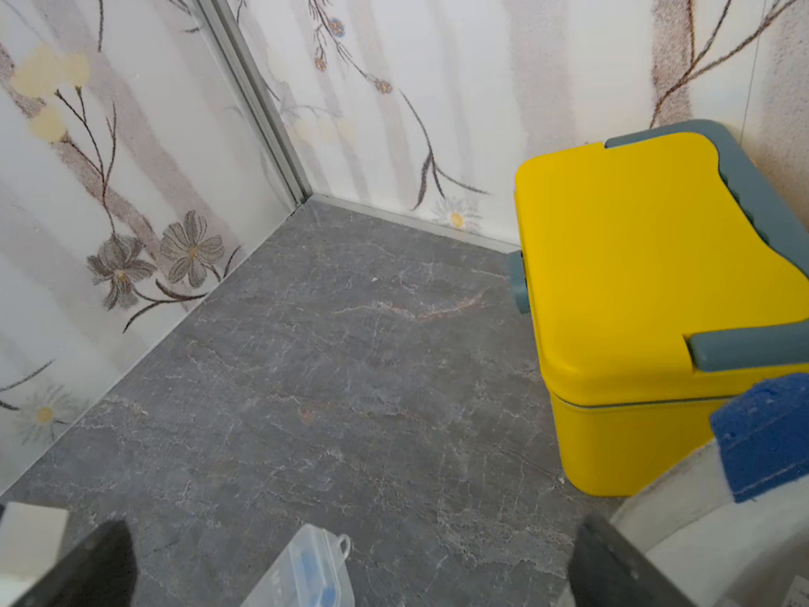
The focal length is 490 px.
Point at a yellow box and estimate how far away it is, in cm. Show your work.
Position in the image: (690, 296)
Edges: (539, 352), (784, 204)
Size in pixels = sqrt((784 - 539)^2 + (352 - 204)^2) = 286 px
Actual size: about 17.5 cm
Depth = focal length * actual size / size in pixels = 490 * 17.5 / 286 = 30.0 cm
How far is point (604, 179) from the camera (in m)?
0.37
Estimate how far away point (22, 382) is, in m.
0.66
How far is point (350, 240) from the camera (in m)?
0.70
